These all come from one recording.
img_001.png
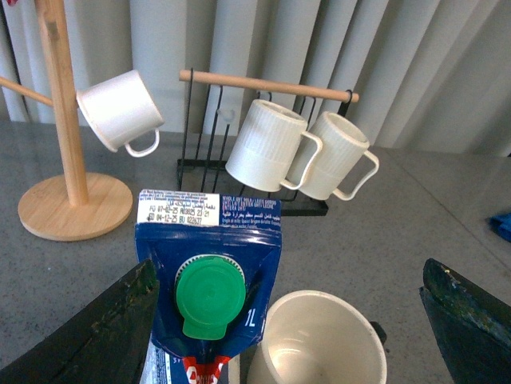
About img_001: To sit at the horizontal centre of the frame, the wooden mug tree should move right.
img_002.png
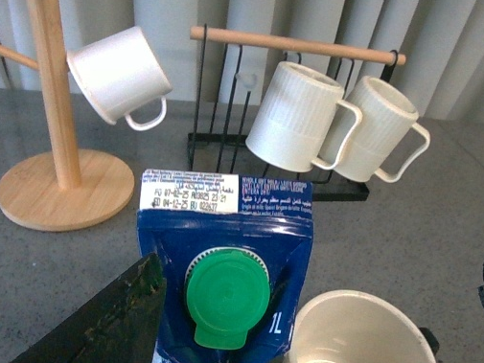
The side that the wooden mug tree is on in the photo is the left.
